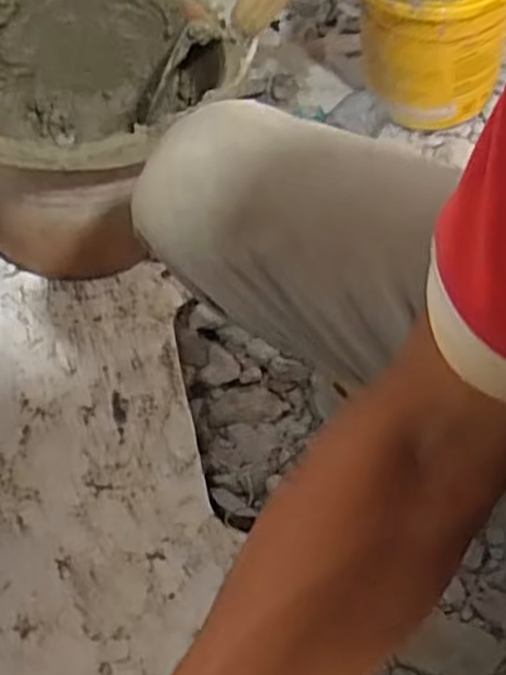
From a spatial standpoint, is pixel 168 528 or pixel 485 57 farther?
pixel 485 57

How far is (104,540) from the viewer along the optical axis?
25.53 inches

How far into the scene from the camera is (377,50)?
965 mm

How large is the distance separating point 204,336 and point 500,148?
54.4 centimetres

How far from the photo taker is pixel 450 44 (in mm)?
891

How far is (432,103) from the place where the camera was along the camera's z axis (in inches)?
38.78

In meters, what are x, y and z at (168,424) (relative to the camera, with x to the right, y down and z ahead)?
(-0.075, 0.078, 0.713)

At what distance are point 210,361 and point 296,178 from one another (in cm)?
32.7

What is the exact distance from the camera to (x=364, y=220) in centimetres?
49.4

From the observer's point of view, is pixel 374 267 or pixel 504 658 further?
pixel 504 658

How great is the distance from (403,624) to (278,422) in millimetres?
438

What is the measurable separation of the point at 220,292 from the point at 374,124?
48.8cm

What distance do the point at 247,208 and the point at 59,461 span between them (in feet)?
1.044

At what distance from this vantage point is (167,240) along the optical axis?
0.497 metres

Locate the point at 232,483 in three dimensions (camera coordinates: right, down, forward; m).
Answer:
(-0.018, 0.134, 0.725)

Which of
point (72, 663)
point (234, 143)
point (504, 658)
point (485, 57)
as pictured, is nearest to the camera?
point (234, 143)

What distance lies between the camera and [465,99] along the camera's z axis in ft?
3.174

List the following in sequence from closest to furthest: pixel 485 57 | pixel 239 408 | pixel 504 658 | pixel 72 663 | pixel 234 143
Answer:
pixel 234 143 → pixel 72 663 → pixel 504 658 → pixel 239 408 → pixel 485 57

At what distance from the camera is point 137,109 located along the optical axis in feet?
2.763

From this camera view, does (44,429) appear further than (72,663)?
Yes

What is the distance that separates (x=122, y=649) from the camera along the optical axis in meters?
0.603

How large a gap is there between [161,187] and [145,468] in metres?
0.288

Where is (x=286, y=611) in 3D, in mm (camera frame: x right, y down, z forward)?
(14, 111, 318)
